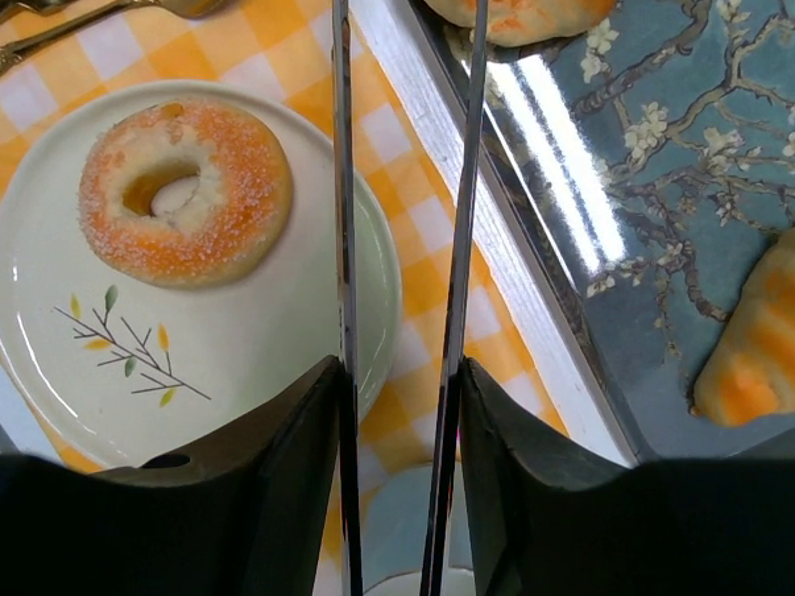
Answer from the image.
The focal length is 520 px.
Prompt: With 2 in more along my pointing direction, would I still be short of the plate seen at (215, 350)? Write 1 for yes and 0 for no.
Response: 1

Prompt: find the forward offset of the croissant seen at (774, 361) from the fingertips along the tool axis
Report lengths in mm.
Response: 54 mm more.

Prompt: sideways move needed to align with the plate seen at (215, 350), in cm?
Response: Looks like 10.3 cm left.

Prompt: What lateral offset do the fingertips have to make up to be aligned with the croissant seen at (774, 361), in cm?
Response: That's 17.3 cm right.

